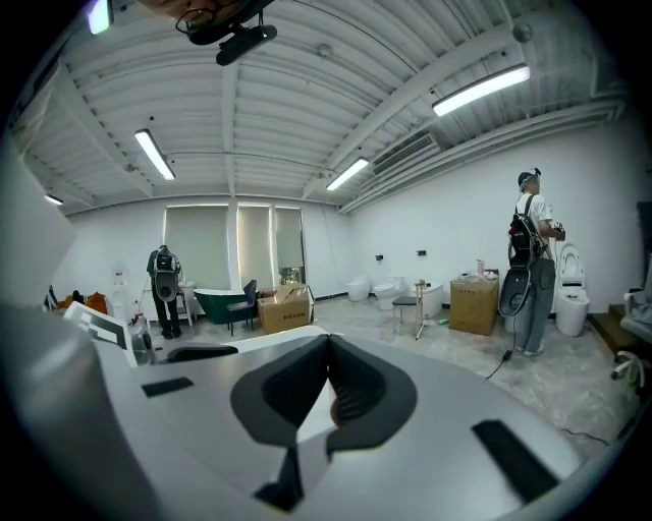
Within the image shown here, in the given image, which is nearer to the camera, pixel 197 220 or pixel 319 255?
pixel 197 220

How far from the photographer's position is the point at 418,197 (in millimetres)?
2916

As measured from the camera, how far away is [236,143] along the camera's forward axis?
1.900 metres

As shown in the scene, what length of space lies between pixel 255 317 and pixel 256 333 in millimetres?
764

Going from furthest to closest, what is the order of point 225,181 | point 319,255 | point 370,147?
point 319,255, point 225,181, point 370,147

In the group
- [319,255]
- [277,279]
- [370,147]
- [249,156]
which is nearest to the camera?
[249,156]

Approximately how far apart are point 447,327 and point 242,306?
10.630 ft

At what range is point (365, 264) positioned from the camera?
4573mm

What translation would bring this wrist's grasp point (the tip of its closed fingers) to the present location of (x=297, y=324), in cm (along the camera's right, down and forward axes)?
(-52.9, 103.7, 236.7)

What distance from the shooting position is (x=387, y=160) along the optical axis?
2451 mm

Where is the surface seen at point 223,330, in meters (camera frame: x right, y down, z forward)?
(-1.919, 1.274, 2.323)

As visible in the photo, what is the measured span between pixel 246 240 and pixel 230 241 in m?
0.384

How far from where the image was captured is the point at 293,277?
4.297 m

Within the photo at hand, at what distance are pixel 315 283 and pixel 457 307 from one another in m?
3.527

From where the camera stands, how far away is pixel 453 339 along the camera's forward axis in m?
1.499

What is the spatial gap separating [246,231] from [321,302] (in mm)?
2769

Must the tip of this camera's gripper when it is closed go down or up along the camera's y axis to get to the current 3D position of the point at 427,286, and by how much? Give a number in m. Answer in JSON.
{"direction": "down", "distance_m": 0.403}

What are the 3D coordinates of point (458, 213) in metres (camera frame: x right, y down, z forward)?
(2.330, -0.847, 2.228)

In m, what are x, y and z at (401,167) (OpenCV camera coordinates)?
(1.387, -1.784, 2.533)

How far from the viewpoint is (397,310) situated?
9.525 ft

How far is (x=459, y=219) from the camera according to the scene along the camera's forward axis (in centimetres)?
222.7

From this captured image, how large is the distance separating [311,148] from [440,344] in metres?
3.528

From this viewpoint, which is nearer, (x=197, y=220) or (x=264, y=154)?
(x=264, y=154)

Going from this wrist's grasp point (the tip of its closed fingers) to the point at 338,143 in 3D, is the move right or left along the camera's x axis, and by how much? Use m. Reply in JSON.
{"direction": "right", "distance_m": 0.165}

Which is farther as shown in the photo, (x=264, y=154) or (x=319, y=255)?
(x=319, y=255)

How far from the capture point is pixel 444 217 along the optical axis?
2.479 metres

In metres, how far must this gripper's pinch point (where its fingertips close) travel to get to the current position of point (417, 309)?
2.223
